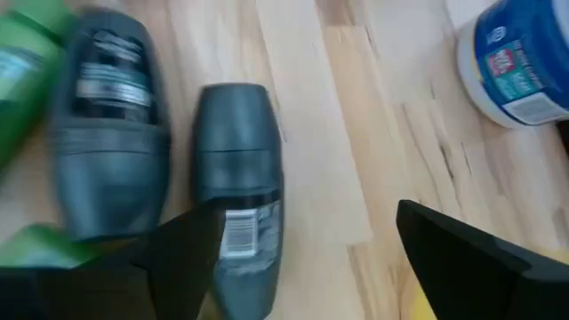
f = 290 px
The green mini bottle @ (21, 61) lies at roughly 12.0 centimeters from the camera.
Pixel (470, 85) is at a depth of 23.0 centimeters.
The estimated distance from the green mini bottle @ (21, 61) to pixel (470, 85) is 28.2 centimeters.
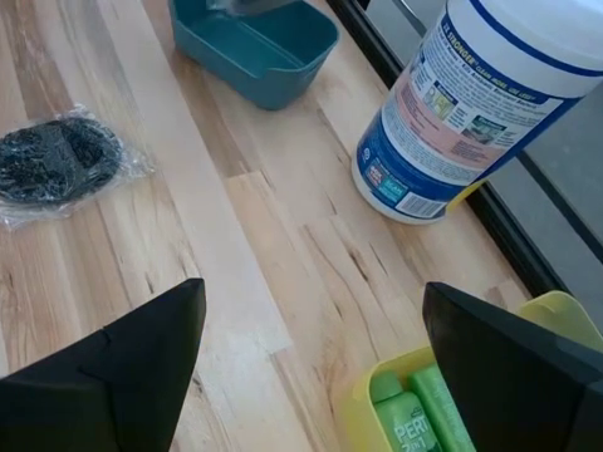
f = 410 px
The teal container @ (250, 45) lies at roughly 43.5 centimeters from the camera.
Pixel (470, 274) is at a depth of 37.6 centimeters.
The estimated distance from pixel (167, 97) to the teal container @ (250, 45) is 11.9 centimeters.
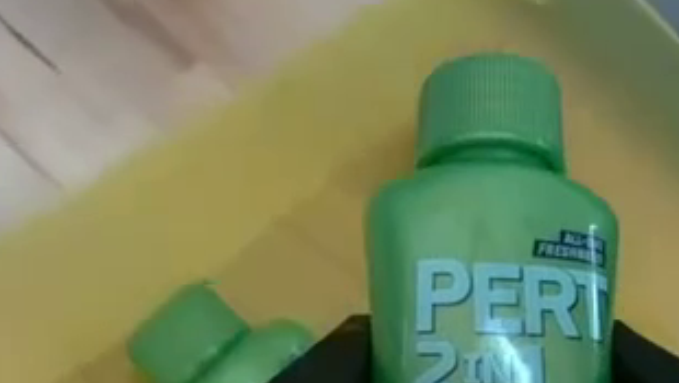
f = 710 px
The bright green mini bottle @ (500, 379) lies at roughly 8.0 centimeters from the camera.
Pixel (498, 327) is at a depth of 8.3 centimeters.
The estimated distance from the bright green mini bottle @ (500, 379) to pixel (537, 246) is 1.7 centimeters.
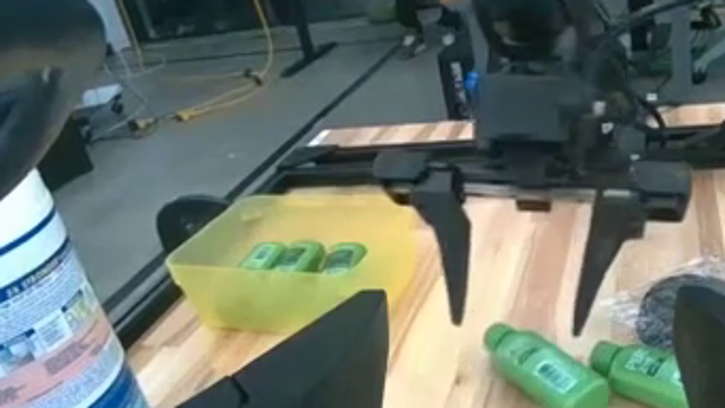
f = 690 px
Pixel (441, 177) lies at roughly 40.1 centimeters from the camera.
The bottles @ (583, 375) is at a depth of 41.8 centimeters.
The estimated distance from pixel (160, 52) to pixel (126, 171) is 194.4 centimeters.
